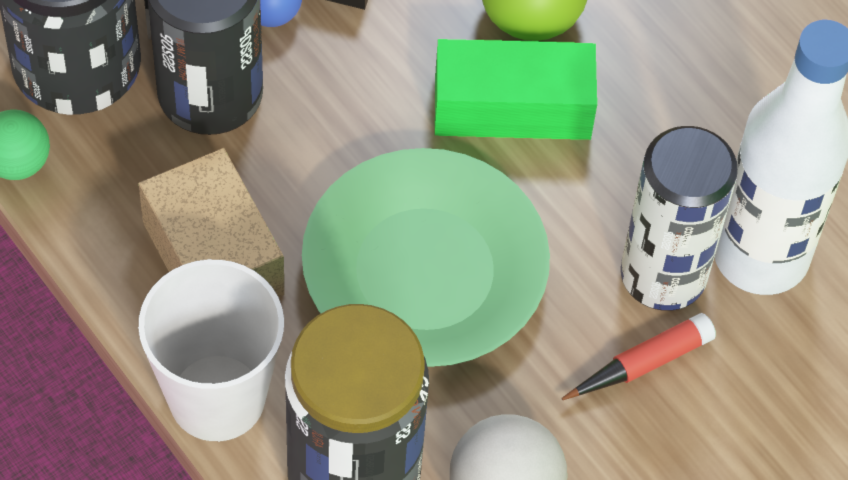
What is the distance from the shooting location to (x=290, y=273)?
1.559 metres

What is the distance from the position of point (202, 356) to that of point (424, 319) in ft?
0.439

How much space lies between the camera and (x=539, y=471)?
1435 mm

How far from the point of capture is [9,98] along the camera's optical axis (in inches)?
63.42

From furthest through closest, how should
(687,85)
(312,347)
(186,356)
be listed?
(687,85)
(186,356)
(312,347)

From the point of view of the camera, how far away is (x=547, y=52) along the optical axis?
5.225 ft

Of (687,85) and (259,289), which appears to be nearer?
(259,289)

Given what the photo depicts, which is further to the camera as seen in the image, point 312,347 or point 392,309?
point 392,309

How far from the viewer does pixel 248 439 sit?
150.5 cm

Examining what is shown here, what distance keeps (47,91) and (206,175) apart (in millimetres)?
124

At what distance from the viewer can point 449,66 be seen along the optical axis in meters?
1.585

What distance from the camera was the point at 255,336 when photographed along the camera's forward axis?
4.892ft

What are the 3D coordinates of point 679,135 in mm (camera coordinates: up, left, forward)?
(59, -144, 1458)

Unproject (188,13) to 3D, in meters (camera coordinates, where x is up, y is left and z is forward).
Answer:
(0.131, 0.136, 1.500)

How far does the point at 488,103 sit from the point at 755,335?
0.214 meters

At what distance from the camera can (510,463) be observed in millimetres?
1432

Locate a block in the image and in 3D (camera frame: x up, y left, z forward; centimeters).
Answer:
(515,89), at (9.2, -5.6, 157.9)

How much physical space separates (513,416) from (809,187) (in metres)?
0.210

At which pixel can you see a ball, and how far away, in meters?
[21, 144], 1.550 meters
